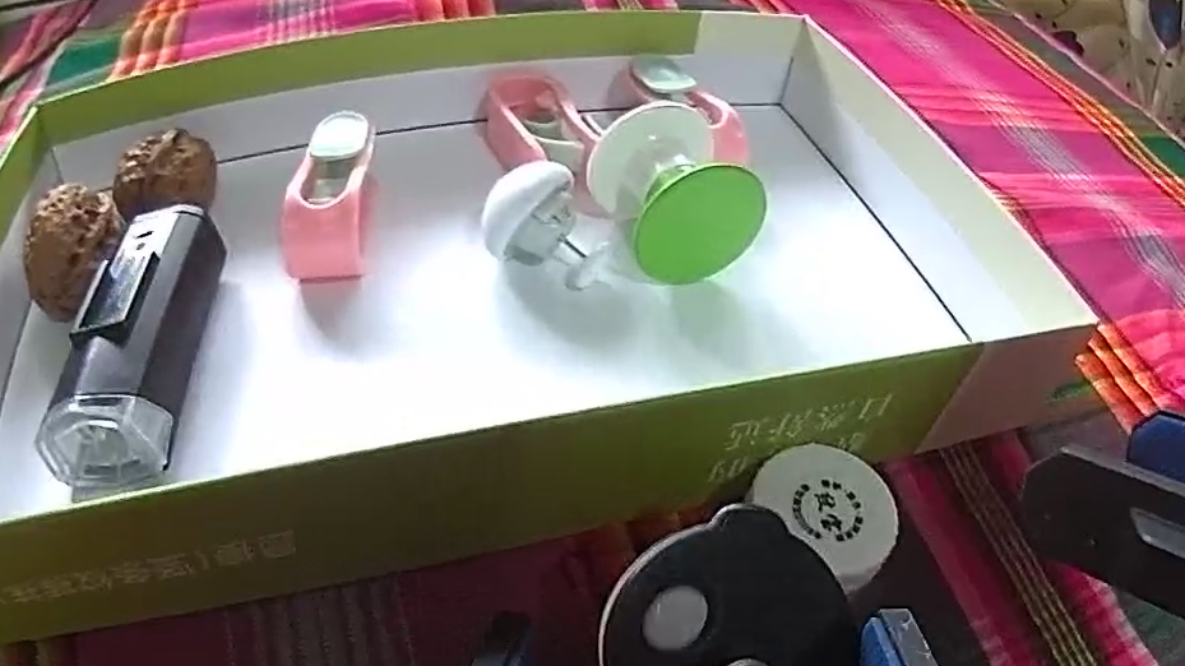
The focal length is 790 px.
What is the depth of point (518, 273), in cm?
18.1
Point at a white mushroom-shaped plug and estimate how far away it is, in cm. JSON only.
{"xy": [527, 216], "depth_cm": 16.5}
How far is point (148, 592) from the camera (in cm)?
10.5
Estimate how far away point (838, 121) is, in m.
0.226
